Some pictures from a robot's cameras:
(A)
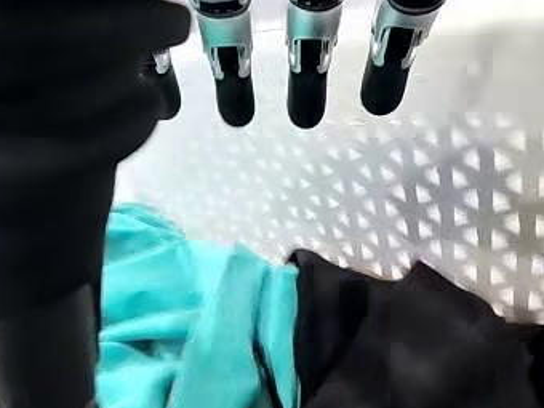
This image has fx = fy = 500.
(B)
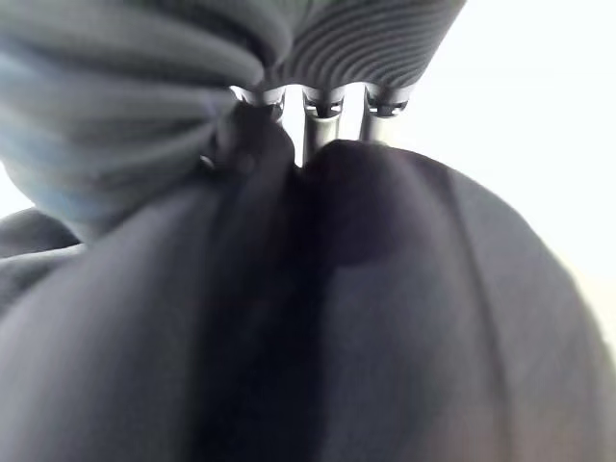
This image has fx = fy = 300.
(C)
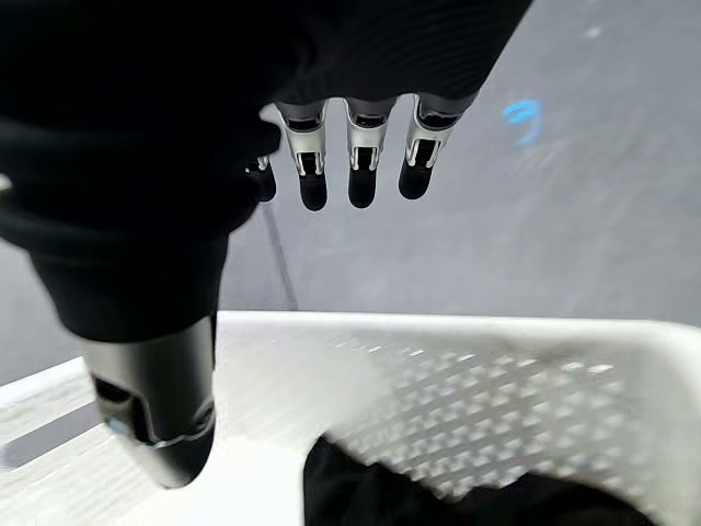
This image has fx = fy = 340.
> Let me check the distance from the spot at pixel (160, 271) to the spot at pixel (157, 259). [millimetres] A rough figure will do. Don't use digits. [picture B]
Three millimetres
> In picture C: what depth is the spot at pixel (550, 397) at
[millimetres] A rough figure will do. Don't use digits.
One hundred sixty-eight millimetres
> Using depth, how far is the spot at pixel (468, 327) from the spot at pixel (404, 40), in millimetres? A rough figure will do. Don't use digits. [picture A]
One hundred millimetres
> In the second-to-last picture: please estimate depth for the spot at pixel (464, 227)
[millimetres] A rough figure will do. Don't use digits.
Sixty-nine millimetres
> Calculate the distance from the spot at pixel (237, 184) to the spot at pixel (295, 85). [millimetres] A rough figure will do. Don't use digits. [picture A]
One hundred forty-five millimetres
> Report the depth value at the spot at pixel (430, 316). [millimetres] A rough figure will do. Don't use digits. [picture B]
Sixty millimetres
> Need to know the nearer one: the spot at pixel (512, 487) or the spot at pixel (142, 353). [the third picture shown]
The spot at pixel (142, 353)
